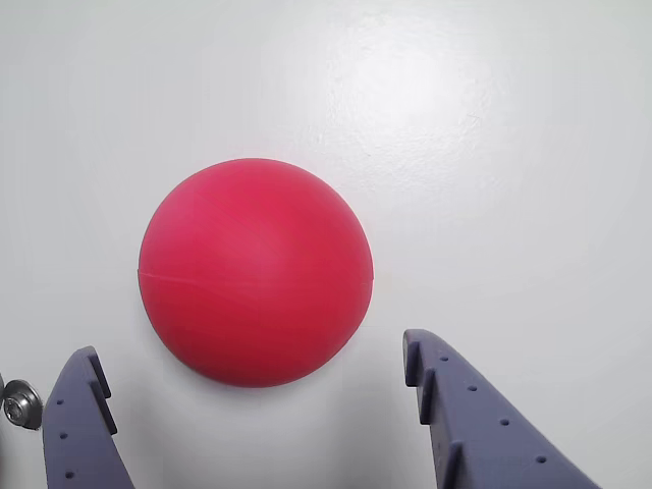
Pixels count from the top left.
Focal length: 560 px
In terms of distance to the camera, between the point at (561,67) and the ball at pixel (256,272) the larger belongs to the point at (561,67).
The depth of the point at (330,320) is 13.9 cm.
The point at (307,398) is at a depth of 18.1 cm.
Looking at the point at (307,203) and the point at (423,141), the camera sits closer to the point at (307,203).
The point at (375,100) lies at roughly 18.1 cm from the camera.
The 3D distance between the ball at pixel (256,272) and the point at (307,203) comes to 2.3 cm.
